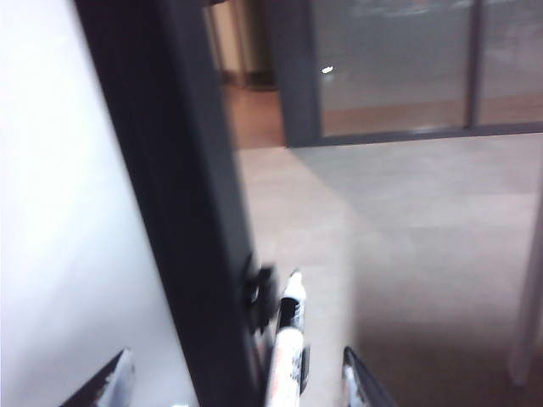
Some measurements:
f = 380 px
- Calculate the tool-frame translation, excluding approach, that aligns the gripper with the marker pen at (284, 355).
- right: 1.2 cm, down: 7.8 cm
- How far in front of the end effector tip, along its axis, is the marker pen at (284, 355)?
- 5.8 cm
